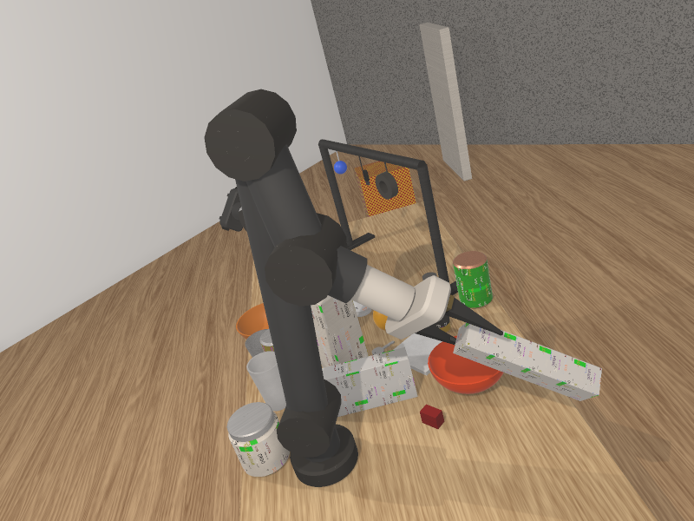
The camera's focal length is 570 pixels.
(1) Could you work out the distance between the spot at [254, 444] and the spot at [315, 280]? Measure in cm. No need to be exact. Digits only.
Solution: 39
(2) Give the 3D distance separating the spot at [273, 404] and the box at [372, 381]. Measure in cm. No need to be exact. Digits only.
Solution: 21
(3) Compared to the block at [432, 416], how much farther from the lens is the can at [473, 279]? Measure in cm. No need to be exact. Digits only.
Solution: 25
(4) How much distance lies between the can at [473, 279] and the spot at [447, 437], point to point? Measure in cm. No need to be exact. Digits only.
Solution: 38
